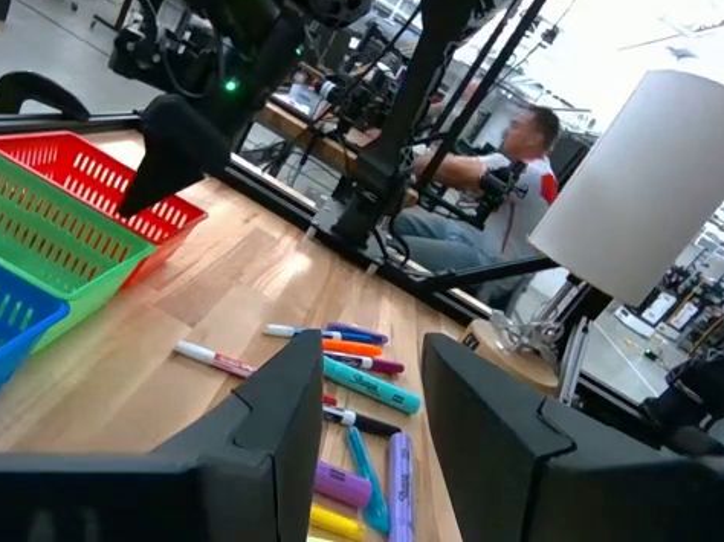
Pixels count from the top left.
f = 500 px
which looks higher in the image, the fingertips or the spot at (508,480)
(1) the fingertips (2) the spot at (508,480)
(1)
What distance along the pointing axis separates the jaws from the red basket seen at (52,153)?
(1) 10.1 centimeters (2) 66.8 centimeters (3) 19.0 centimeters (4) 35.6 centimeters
(4)
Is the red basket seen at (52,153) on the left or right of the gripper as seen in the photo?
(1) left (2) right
(1)
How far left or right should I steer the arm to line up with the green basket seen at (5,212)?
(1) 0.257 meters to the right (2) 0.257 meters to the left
(2)
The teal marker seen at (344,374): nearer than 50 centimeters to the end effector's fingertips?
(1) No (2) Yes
(2)
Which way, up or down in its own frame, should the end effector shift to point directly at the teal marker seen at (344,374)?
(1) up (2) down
(2)
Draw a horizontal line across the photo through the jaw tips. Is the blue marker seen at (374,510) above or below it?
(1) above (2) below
(2)
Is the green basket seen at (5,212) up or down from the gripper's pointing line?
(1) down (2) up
(1)
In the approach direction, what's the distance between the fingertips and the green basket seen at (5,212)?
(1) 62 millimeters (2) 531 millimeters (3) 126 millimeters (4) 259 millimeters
(4)
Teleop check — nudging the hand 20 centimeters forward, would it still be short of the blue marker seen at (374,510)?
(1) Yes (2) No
(2)
